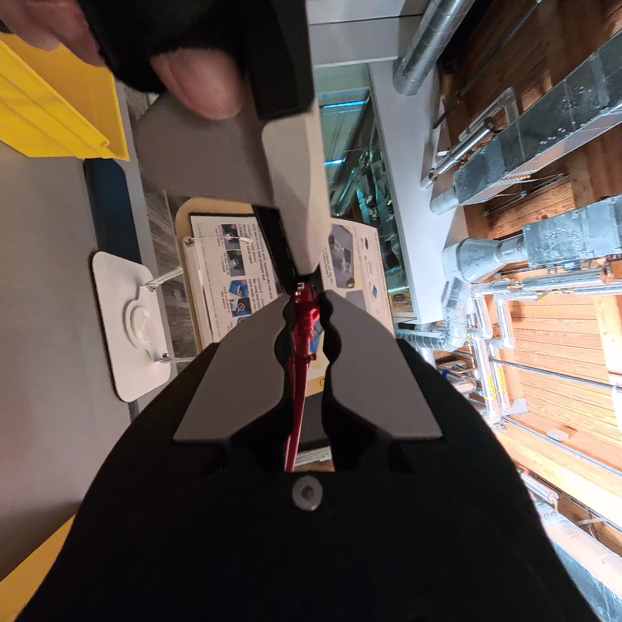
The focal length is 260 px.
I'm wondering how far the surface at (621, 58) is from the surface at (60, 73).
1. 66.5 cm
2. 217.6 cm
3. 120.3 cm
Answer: 2. 217.6 cm
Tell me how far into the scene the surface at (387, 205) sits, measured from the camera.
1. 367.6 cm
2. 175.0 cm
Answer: 1. 367.6 cm
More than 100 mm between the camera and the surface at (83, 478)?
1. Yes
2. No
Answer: 1. Yes
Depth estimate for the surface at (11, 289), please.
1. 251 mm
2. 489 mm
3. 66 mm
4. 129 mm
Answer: 1. 251 mm
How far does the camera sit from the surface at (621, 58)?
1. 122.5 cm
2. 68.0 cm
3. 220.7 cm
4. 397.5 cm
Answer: 1. 122.5 cm
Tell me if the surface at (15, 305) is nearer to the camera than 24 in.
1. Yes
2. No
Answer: 1. Yes
